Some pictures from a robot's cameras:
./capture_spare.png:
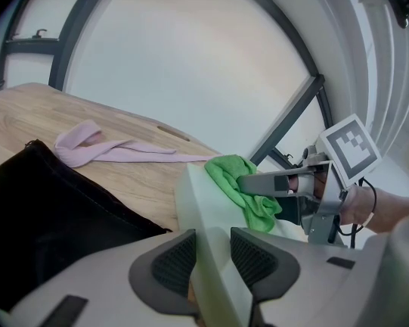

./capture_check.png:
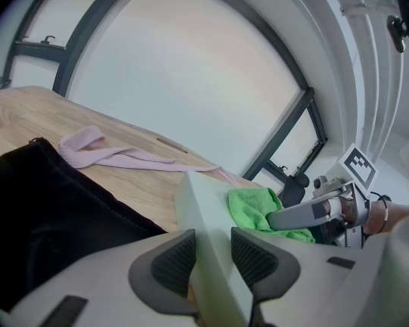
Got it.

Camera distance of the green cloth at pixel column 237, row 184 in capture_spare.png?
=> 166 mm
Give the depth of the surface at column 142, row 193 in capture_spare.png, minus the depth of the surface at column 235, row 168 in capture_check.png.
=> -902 mm
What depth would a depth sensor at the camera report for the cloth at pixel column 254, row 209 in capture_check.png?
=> 135 mm
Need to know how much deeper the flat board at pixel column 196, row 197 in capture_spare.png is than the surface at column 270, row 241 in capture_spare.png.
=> 65 mm
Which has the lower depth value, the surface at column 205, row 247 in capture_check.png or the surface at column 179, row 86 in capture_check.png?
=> The surface at column 205, row 247 in capture_check.png
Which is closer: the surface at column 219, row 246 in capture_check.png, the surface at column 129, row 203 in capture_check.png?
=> The surface at column 219, row 246 in capture_check.png
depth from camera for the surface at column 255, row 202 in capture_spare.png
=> 150 mm
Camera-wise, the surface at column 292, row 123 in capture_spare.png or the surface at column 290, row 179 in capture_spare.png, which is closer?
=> The surface at column 290, row 179 in capture_spare.png
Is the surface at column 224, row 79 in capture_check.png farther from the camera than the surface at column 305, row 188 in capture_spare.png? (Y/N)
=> Y
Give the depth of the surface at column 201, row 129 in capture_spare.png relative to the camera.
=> 818 mm
